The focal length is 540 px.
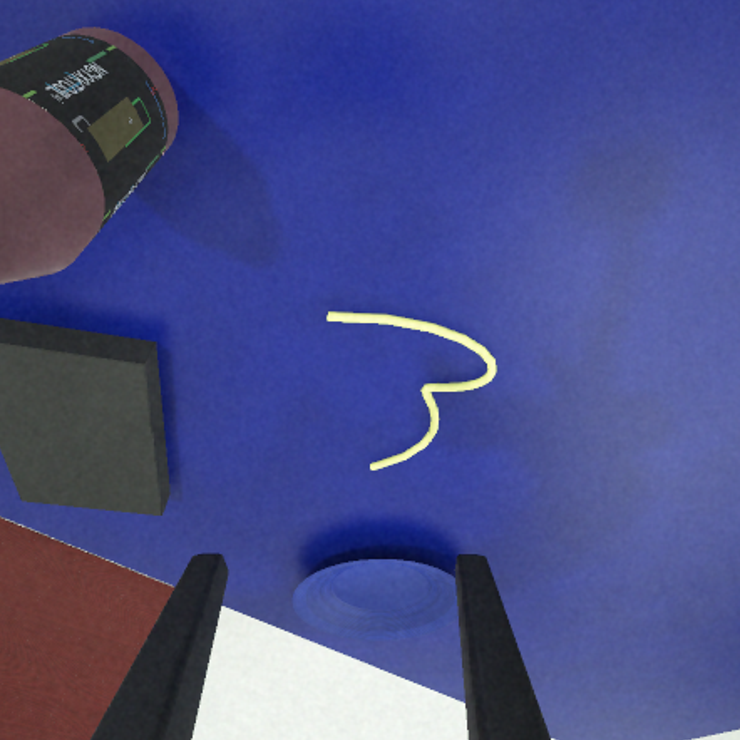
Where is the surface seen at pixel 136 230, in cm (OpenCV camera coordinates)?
(-11.0, -6.5, 26.0)

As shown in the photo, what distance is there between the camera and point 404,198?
9.74 inches

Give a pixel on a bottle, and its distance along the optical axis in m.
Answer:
(32, 163), 0.140 m

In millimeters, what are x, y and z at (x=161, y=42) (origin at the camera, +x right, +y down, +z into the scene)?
(-79, -123, 210)

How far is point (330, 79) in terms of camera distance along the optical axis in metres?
0.22

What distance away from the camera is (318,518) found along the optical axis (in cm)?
41.3

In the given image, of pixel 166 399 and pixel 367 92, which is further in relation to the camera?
pixel 166 399

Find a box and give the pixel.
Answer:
(72, 412)

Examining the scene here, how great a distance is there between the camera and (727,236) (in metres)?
0.26

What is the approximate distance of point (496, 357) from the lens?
30.7 cm

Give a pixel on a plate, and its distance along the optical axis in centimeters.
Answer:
(377,600), 49.3 centimeters

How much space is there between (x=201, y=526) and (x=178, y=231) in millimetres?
252

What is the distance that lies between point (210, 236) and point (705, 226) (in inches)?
9.35

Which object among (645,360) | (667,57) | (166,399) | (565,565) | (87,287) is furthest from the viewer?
(565,565)

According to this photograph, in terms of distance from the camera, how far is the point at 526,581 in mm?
477

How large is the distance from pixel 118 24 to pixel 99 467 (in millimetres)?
246

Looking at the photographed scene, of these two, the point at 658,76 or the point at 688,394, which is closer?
the point at 658,76

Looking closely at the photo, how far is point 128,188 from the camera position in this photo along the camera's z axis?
18.6 cm

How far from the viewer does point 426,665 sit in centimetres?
60.5

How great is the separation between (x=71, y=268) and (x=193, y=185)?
3.24 inches
